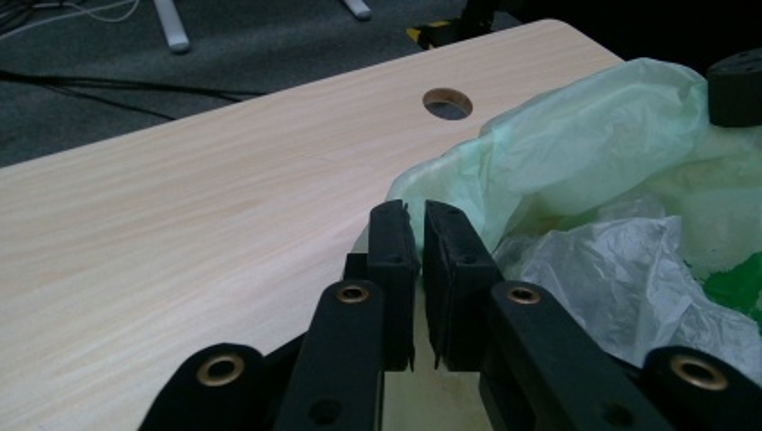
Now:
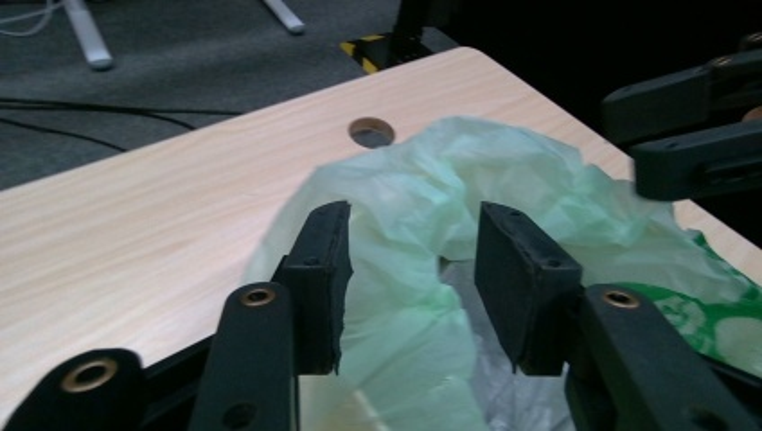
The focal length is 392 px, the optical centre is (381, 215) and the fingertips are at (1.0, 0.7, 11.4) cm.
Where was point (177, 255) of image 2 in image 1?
[246, 214]
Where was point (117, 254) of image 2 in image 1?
[190, 208]
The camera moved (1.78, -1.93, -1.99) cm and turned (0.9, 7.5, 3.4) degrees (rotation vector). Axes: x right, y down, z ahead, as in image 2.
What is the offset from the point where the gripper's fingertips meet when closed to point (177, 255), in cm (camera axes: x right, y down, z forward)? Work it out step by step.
In image 1: (246, 214)
Lens distortion: small
Without the rotation = (246, 214) rotated by (-0.9, -7.5, -3.4) degrees = (186, 230)
Shift in y = 230 − 255 = -25 px
Pixels from centre = 230 − 215 = 15 px
Depth = (focal length × move down − pixels from centre × move ahead) ÷ shift = (392 × (-1.93) − 15 × (-1.99)) ÷ (-25) = (-756.56 − (-29.85)) ÷ (-25) = -726.71 ÷ (-25) = 29.1 cm
Right of the camera ≈ -15.3 cm
Down from the camera ≈ 3.0 cm
From the fingertips = (right, down, depth) − fingertips = (-15.3, 3.0, 29.1) − (1.0, 0.7, 11.4) = (-16.3, 2.3, 17.7) cm
If I closed now, would that point be between the fingertips? no
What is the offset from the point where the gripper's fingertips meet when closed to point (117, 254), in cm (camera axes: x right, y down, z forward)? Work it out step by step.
In image 1: (190, 208)
Lens distortion: small
Without the rotation = (190, 208) rotated by (-0.9, -7.5, -3.4) degrees = (122, 228)
Shift in y = 228 − 254 = -26 px
Pixels from centre = 228 − 215 = 13 px
Depth = (focal length × move down − pixels from centre × move ahead) ÷ shift = (392 × (-1.93) − 13 × (-1.99)) ÷ (-26) = (-756.56 − (-25.87)) ÷ (-26) = -730.69 ÷ (-26) = 28.1 cm
Right of the camera ≈ -19.1 cm
Down from the camera ≈ 2.8 cm
From the fingertips = (right, down, depth) − fingertips = (-19.1, 2.8, 28.1) − (1.0, 0.7, 11.4) = (-20.1, 2.1, 16.7) cm
If I closed now, would that point be between the fingertips? no
